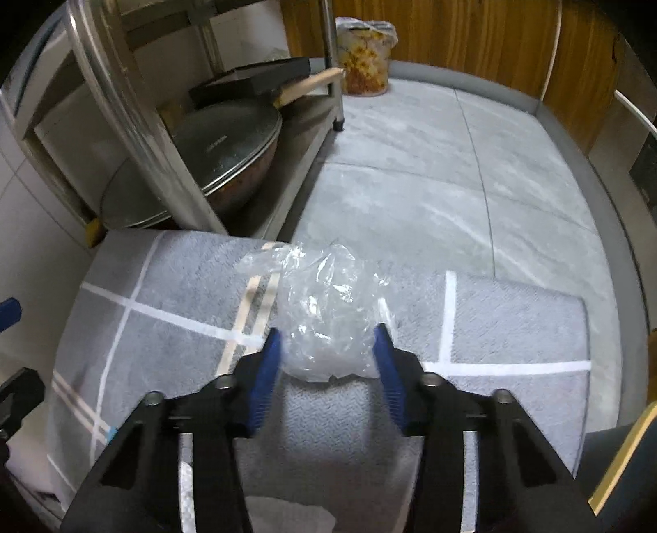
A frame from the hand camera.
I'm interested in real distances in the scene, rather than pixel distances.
The spot at pixel (x=177, y=392) lies at a distance from the spot at pixel (x=308, y=485) of about 10.6 cm.
The range from the camera to the spot at pixel (x=453, y=100) is 76.5 cm.
The spot at pixel (x=532, y=260) and the spot at pixel (x=304, y=445) are 53.9 cm apart.
The real-world distance between the spot at pixel (x=453, y=100) and the spot at pixel (x=188, y=202) is approximately 106.5 cm.
From the viewpoint of this photo, the spot at pixel (x=304, y=445) is 11.9 cm away.
